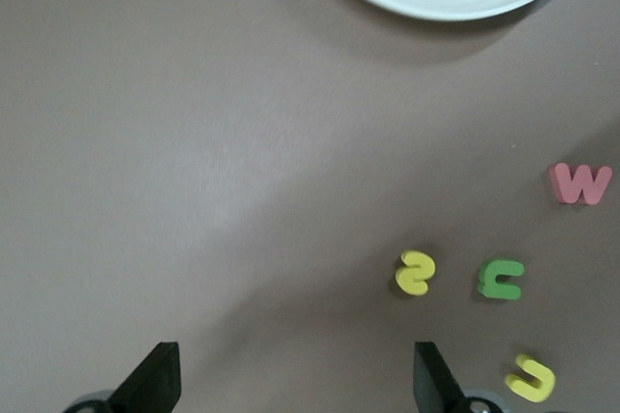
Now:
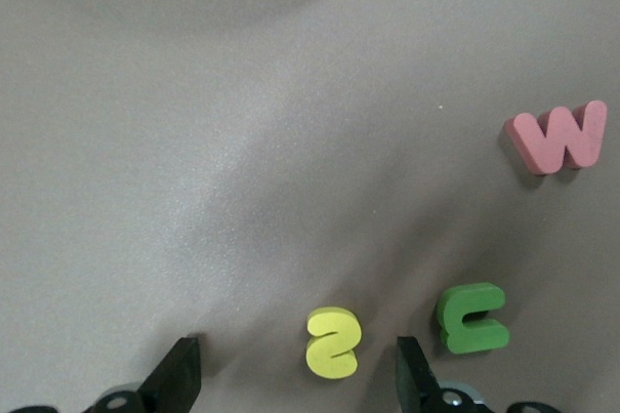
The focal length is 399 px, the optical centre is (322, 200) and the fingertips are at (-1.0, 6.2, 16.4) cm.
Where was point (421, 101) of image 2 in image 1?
[502, 140]
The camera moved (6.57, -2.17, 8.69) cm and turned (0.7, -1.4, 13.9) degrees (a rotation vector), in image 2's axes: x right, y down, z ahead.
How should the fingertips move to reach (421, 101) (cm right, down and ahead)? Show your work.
In image 1: (502, 140)
Lens distortion: small
Corrected for the turn = (502, 140) rotated by (-0.7, 1.4, -13.9) degrees = (494, 101)
Parallax in x = 494 - 421 = 73 px
Pixels from centre = 494 - 322 = 172 px
Depth = (focal length * move right - pixels from centre * move ahead) / parallax = (399 * 6.57 - 172 * 8.69) / 73 = (2621.43 - 1494.68) / 73 = 1126.75 / 73 = 15.4 cm
Right of the camera = (x - centre x) * depth / focal length = (421 - 322) * 15.4 / 399 = 3.8 cm
Down from the camera = (y - centre y) * depth / focal length = (101 - 200) * 15.4 / 399 = -3.8 cm
From the fingertips = (right, down, depth) - fingertips = (3.8, -3.8, 15.4) - (-1.0, 6.2, 16.4) = (4.8, -10.0, -1.0) cm
Would the fingertips close on that exact spot? no
